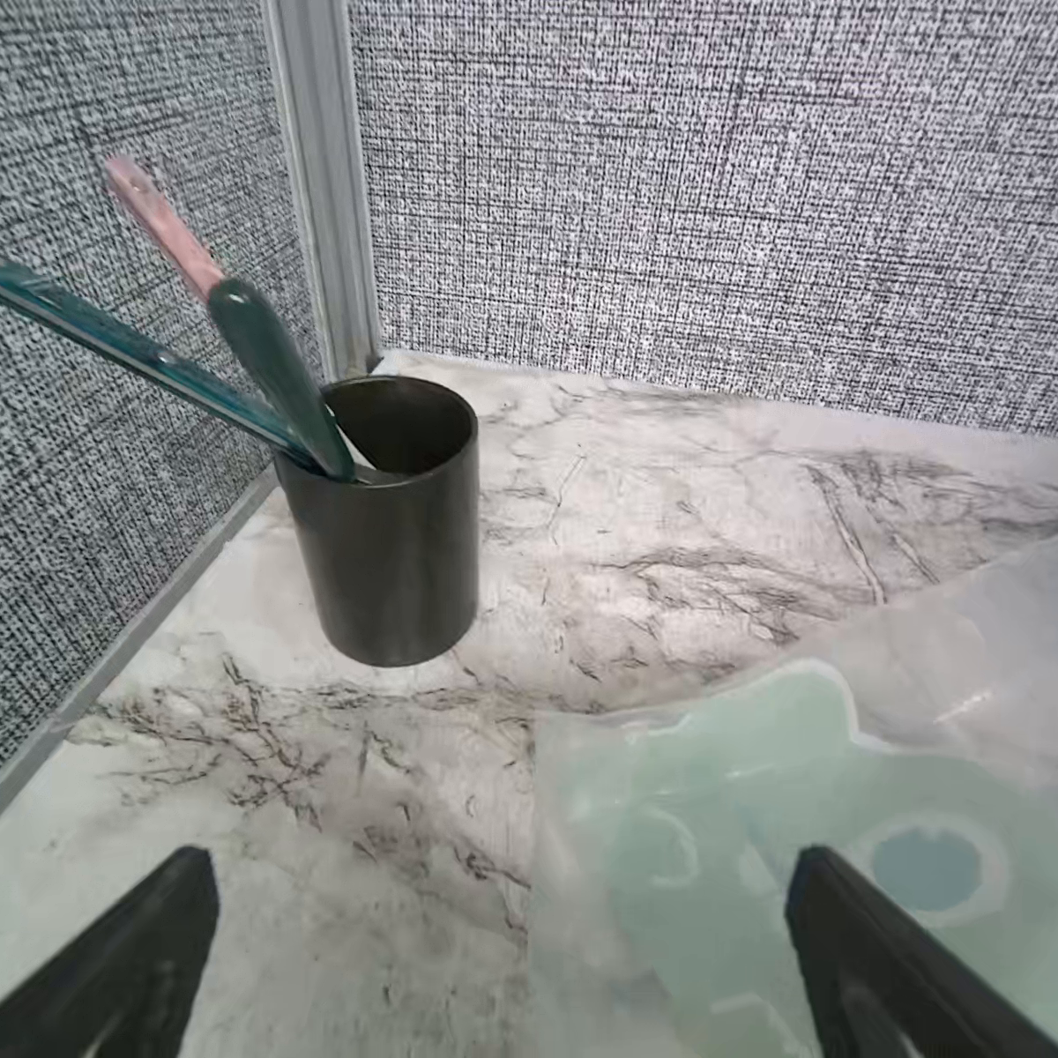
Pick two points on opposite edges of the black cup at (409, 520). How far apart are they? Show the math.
Real span ≈ 7.2 cm
Edge pixels: (295, 522), (477, 519)
Span in the image = √((477 − 295)² + (522 − 519)²) = 182 px
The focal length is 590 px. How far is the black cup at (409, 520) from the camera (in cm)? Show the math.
Depth = focal length × real span ÷ span in the image = 590 × 7.2 ÷ 182 = 23.3 cm
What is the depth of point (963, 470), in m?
0.395
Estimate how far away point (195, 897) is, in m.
0.076
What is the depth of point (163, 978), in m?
0.062
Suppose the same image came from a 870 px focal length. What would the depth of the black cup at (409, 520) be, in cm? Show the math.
Depth = focal length × real span ÷ span in the image = 870 × 7.2 ÷ 182 = 34.4 cm
